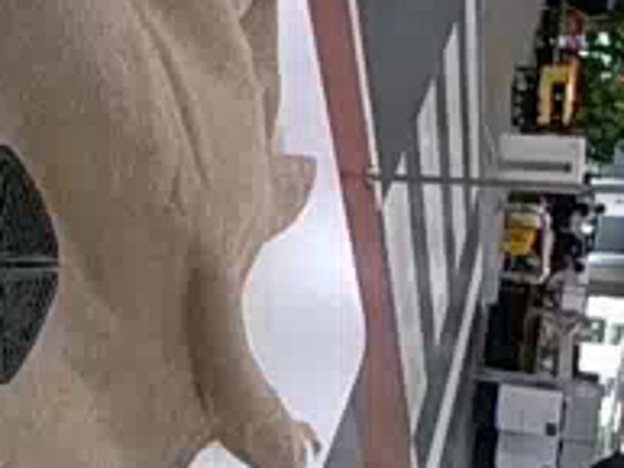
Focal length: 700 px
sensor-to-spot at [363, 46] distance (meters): 3.5
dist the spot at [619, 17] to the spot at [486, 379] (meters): 7.3
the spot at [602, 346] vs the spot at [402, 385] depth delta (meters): 5.8
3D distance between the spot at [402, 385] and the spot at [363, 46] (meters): 2.5
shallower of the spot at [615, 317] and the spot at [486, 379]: spot at [486, 379]
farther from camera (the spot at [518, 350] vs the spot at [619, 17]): spot at [619, 17]
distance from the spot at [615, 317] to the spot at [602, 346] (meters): 0.5
